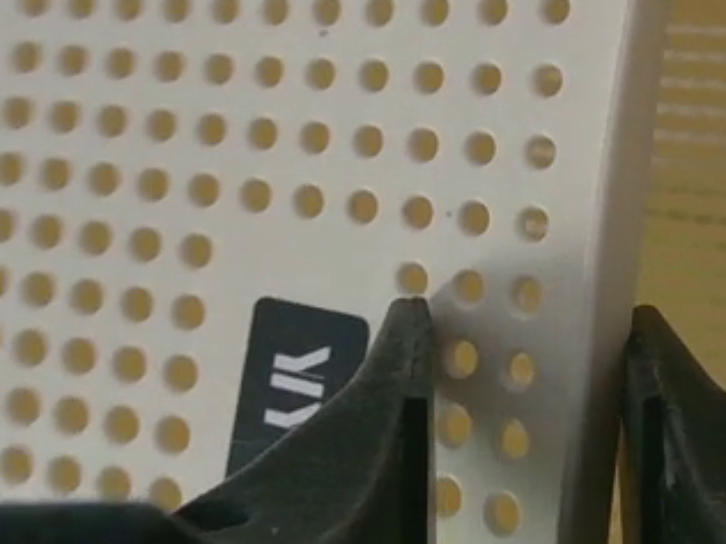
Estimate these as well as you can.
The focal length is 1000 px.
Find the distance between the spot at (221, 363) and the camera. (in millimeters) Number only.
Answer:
155
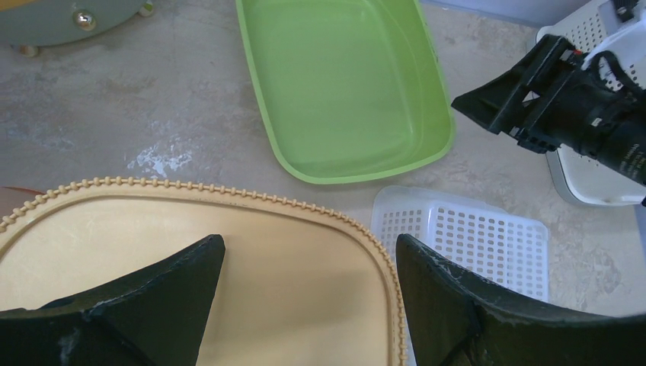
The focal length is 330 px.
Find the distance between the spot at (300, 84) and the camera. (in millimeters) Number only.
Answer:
512
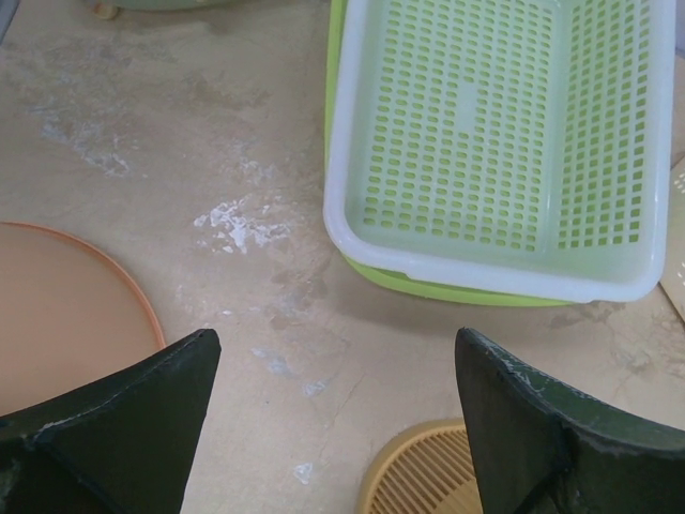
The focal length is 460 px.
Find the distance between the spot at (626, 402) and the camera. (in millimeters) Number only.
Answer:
443
